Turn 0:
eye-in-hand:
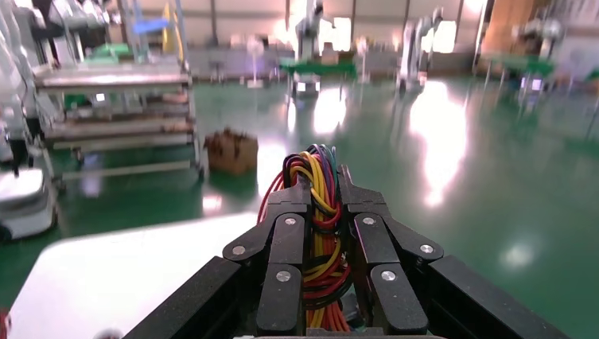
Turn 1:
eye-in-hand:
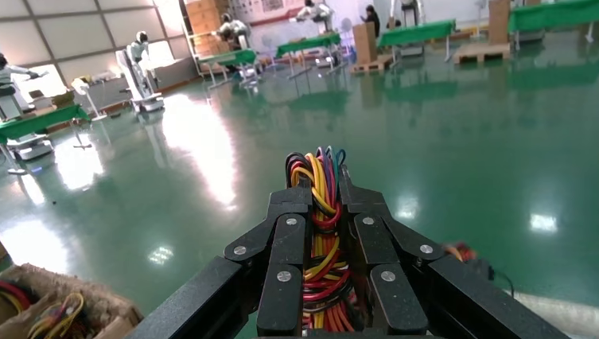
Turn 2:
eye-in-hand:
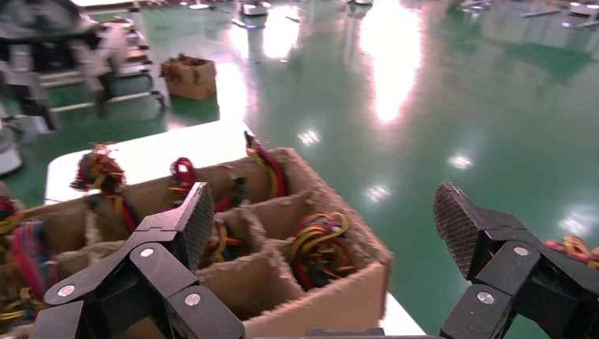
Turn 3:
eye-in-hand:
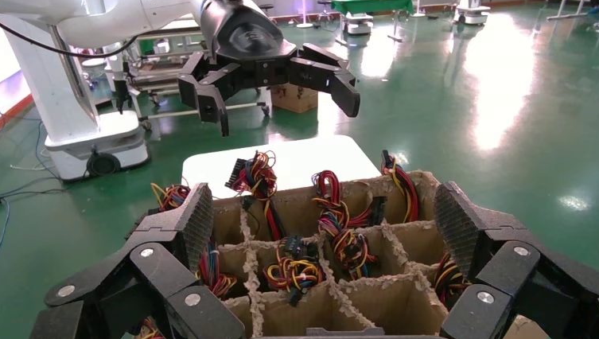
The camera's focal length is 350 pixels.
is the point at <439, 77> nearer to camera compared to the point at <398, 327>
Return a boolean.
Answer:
False
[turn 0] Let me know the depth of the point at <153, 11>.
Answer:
~20.7 feet
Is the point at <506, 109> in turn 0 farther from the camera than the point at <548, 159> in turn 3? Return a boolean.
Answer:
True
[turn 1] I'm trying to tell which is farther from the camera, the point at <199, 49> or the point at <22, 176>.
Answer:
The point at <199, 49>
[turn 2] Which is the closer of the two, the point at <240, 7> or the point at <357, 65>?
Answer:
The point at <357, 65>
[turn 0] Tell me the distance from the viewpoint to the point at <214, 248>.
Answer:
~3.0 feet
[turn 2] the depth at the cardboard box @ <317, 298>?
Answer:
~1.1 feet
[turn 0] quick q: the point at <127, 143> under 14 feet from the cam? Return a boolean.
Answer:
True
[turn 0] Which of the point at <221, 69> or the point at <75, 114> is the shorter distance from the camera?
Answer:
The point at <75, 114>
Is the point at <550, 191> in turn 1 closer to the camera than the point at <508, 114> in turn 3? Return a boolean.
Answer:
True
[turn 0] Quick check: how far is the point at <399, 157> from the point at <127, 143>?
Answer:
~8.6 feet
